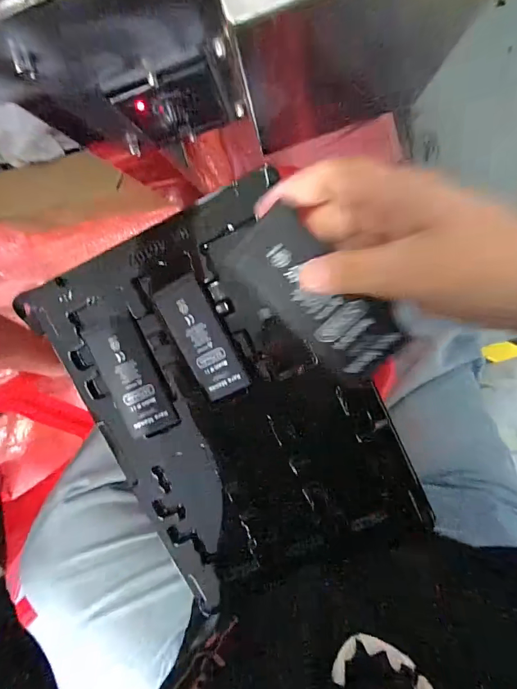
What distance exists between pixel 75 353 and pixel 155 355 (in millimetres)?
68

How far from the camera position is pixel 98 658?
16.27 inches

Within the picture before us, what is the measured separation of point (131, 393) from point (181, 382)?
43 millimetres

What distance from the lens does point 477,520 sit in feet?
1.263

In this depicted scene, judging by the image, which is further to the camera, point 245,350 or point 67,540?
point 67,540

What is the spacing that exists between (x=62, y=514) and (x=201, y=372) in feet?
0.973

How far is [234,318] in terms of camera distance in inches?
12.37

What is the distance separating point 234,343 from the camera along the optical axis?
31.7 cm

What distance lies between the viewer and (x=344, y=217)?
0.198 m

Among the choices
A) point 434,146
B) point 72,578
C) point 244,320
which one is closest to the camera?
point 244,320

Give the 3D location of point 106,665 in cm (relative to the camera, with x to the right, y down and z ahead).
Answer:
(-15.8, 33.4, 41.1)

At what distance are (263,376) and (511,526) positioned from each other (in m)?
0.293

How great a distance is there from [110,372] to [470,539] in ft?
1.196

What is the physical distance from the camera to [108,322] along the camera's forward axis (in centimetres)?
33.0

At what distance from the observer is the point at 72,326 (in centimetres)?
33.1

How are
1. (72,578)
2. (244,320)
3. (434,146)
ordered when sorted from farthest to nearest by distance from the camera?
(434,146), (72,578), (244,320)

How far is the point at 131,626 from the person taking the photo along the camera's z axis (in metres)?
0.432

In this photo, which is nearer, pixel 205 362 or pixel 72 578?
pixel 205 362

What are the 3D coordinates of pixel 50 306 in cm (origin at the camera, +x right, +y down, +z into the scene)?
(-17.4, -3.2, 33.1)

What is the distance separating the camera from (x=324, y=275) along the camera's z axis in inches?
7.56

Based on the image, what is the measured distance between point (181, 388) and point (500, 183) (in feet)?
3.256

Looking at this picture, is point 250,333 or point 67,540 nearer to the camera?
point 250,333

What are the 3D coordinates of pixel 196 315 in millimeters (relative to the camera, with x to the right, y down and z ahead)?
(-49, -23, 317)
